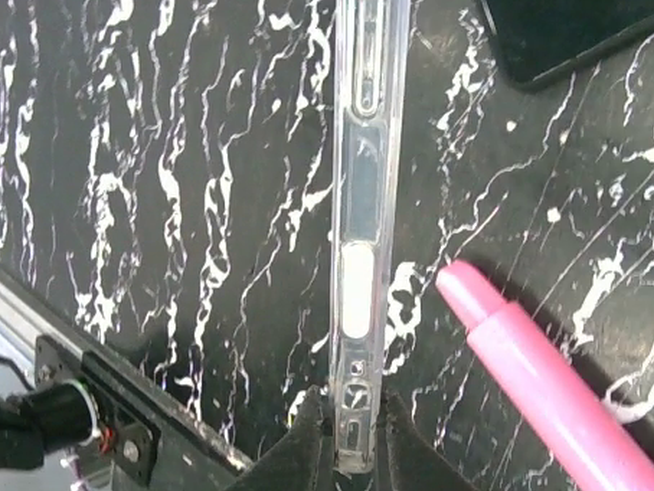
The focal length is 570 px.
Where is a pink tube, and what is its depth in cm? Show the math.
Location: (608, 465)
Opposite edges: (529, 421), (580, 378)
Apparent size = sqrt((580 - 529)**2 + (421 - 378)**2) = 67 px
Real size ~ 3.1 cm
Depth = focal length * real size / apparent size = 570 * 3.1 / 67 = 26.4 cm
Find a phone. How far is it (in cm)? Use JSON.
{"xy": [553, 25], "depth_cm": 24.8}
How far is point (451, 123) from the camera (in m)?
0.294
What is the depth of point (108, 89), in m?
0.447
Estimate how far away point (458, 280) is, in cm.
28.6
